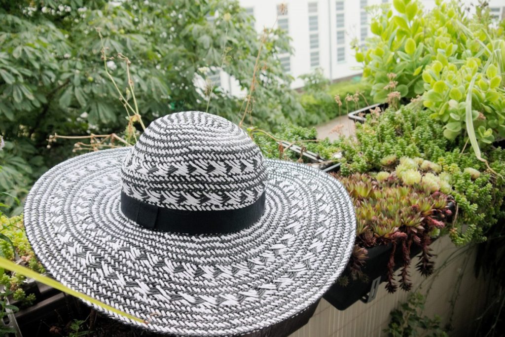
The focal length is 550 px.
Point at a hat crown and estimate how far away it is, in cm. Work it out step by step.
Position in the image: (194, 165)
Opposite edges: (123, 162), (265, 167)
Size in the image = sqrt((265 - 123)^2 + (167 - 162)^2) = 142 px
Real size: about 17.1 cm
Distance from the camera = focal length * real size / size in the image = 550 * 17.1 / 142 = 66.2 cm
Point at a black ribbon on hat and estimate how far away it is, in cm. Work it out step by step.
Position in the image: (191, 217)
Opposite edges: (123, 213), (257, 219)
Size in the image = sqrt((257 - 123)^2 + (219 - 213)^2) = 134 px
Real size: about 16.4 cm
Distance from the camera = focal length * real size / size in the image = 550 * 16.4 / 134 = 67.3 cm
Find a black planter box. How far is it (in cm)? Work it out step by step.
Position in the image: (373, 276)
Opposite edges: (331, 304), (435, 238)
Size in the image = sqrt((435 - 331)^2 + (304 - 238)^2) = 123 px
Real size: about 18.0 cm
Distance from the camera = focal length * real size / size in the image = 550 * 18.0 / 123 = 80.5 cm
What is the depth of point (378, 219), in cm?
79.2
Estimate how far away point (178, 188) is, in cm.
65.3
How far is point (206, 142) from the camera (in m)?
0.66
